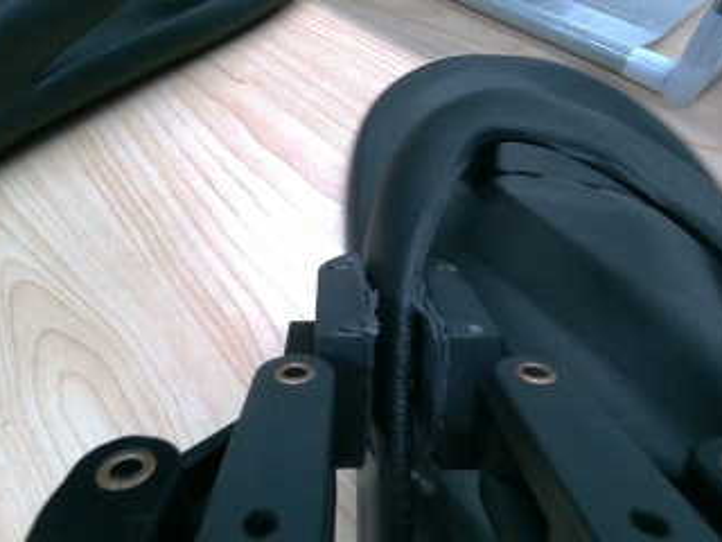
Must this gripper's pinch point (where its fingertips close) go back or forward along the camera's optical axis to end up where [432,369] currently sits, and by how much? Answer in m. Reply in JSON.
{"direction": "back", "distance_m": 0.032}

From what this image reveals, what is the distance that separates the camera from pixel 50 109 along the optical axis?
21.7 cm

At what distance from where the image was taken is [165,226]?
0.19 metres

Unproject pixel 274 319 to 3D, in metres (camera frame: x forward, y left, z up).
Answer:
(0.163, 0.029, -0.016)

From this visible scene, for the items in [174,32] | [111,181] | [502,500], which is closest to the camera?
[502,500]

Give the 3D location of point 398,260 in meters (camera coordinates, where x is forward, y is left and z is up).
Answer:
(0.097, -0.007, 0.002)

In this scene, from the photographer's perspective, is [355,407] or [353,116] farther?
[353,116]

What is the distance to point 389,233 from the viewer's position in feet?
0.36

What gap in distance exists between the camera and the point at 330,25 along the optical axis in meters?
0.25

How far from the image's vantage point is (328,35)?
0.24 m

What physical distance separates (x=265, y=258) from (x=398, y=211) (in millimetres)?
77

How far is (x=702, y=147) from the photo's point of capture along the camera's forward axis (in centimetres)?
17.7

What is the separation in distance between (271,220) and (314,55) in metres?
0.10

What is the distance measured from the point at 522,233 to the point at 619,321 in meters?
0.04

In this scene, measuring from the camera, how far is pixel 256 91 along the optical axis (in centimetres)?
22.8

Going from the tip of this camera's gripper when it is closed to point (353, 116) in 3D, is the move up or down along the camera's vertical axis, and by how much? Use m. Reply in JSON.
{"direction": "up", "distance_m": 0.073}

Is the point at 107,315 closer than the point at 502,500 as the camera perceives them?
No

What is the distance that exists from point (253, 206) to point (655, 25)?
0.18 metres

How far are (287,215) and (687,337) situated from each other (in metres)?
0.13

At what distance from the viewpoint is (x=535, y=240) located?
0.16 metres

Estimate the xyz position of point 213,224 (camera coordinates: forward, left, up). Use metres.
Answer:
(0.189, 0.057, 0.018)

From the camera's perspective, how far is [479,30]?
0.23 meters

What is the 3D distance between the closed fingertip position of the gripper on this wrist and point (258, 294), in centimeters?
7.0

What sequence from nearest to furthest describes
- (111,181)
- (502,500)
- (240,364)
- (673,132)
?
(502,500), (240,364), (673,132), (111,181)

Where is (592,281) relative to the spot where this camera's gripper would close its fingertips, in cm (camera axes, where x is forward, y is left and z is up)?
(3.6, -6.4, 0.3)

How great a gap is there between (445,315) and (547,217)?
101 millimetres
